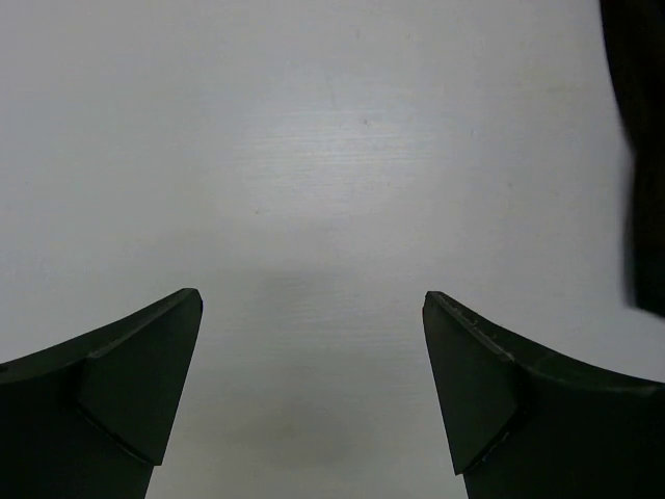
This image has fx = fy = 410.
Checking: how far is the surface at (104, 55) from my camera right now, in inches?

Around 13 in

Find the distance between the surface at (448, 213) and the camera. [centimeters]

Around 33 cm

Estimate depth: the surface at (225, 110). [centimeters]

Around 32 cm

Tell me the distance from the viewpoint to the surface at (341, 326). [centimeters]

Around 33 cm

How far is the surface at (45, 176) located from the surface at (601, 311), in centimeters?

Around 46 cm

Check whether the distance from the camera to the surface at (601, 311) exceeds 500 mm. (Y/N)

N

